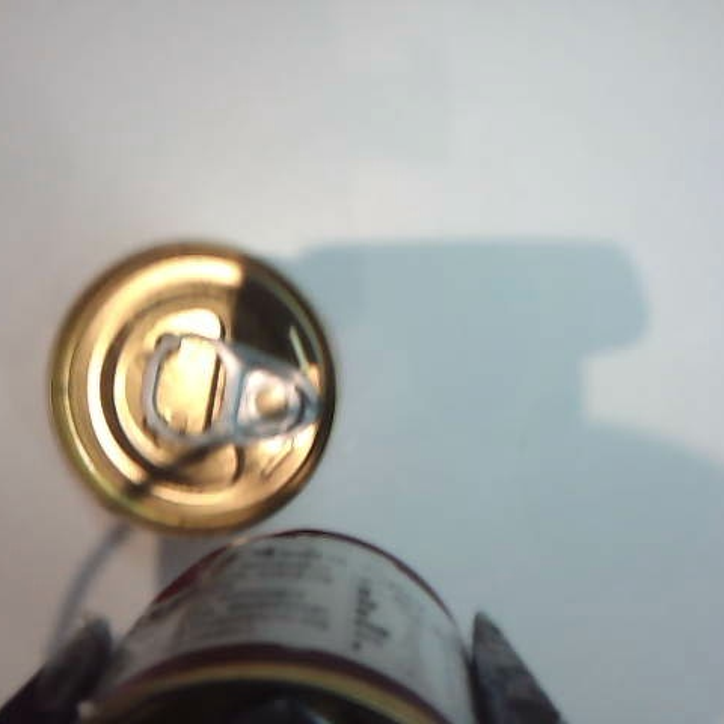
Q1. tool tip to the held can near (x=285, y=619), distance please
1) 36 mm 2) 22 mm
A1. 2) 22 mm

